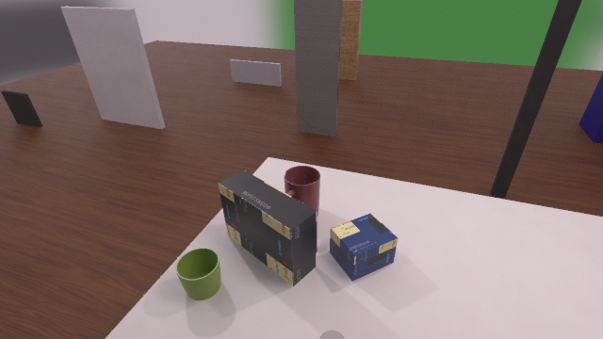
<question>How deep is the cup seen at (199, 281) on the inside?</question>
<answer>51 millimetres.</answer>
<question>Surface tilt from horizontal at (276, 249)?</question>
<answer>90 deg.</answer>
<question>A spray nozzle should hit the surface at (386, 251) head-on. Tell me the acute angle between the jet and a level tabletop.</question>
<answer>0 deg.</answer>
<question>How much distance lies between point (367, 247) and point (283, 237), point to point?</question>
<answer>137 millimetres.</answer>
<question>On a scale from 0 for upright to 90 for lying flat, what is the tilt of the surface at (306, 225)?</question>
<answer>1 deg.</answer>
